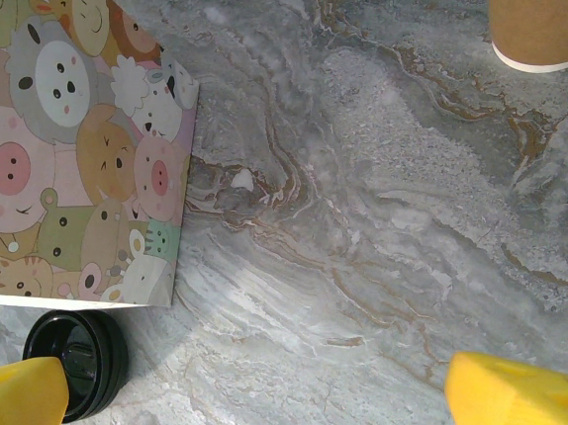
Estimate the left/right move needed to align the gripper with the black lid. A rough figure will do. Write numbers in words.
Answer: One hundred forty millimetres to the left.
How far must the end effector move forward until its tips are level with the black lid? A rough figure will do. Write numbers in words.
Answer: One hundred eighty-three millimetres.
